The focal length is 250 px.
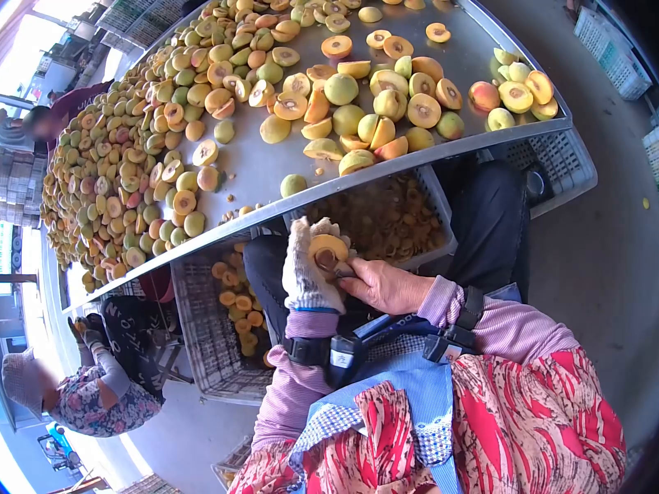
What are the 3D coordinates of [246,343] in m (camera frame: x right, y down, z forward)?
(-0.311, 0.367, 0.872)

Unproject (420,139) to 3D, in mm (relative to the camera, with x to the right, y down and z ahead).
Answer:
(151, -176, 369)

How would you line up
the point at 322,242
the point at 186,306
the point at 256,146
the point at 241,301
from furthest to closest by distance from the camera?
1. the point at 241,301
2. the point at 186,306
3. the point at 256,146
4. the point at 322,242

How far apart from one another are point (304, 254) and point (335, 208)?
14.94 inches

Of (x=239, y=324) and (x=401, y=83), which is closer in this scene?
(x=401, y=83)

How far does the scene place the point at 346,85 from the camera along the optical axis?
395 mm

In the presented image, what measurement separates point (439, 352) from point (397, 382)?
2.32 inches

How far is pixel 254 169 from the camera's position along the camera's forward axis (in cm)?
49.1

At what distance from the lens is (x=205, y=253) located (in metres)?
0.873

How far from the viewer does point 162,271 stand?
33.33 inches

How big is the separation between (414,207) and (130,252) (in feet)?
2.557

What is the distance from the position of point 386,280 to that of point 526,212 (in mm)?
271

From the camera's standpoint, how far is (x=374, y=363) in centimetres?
31.2

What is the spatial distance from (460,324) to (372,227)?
1.313 feet

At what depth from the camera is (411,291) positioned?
281 millimetres

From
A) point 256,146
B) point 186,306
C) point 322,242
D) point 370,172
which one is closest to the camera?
point 322,242

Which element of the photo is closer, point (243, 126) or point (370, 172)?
point (370, 172)

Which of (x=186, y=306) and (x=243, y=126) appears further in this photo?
(x=186, y=306)

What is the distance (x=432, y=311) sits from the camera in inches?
10.45

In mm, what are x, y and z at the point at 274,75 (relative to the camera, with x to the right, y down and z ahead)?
(-117, -388, 465)

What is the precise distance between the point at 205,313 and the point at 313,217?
0.516 metres

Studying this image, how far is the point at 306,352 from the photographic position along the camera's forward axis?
0.288 meters

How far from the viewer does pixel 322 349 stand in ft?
0.976
